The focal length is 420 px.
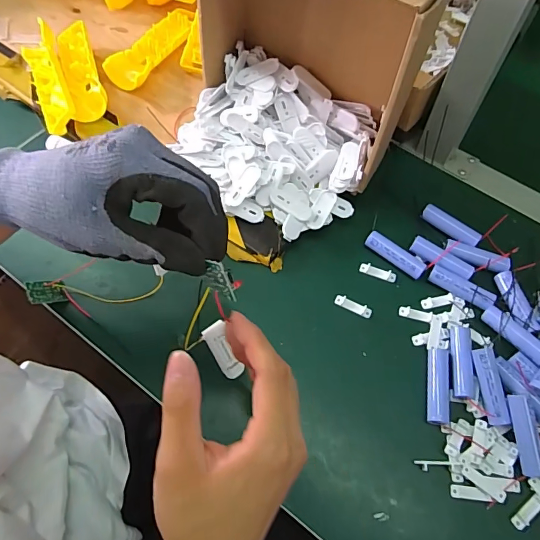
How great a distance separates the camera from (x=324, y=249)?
447 mm

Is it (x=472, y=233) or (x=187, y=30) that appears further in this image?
(x=187, y=30)

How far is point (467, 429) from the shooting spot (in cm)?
35.1

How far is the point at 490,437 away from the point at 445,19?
0.559 m

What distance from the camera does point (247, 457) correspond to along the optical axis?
8.75 inches

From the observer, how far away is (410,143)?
0.508 metres

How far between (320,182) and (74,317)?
284 mm

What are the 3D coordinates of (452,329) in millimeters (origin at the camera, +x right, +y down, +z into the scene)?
(174, 57, 396)

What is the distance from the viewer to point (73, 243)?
0.249 m

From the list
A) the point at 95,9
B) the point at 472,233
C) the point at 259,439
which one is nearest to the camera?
the point at 259,439

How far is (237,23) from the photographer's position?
1.513ft

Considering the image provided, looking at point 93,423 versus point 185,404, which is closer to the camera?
point 185,404

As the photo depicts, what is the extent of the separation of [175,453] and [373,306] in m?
0.249

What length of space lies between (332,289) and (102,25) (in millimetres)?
503

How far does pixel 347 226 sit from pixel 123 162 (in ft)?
0.916

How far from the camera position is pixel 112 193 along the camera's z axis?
23.5cm

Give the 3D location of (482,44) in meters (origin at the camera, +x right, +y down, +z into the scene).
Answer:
(0.194, -0.205, 0.383)

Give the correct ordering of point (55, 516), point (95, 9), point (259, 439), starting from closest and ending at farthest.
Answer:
point (259, 439), point (55, 516), point (95, 9)

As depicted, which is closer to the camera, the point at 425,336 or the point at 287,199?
the point at 425,336

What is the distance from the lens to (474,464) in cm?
33.7

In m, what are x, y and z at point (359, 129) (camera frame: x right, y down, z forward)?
(0.092, -0.145, 0.438)

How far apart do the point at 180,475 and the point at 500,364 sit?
0.292 m

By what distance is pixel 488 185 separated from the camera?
0.479 meters
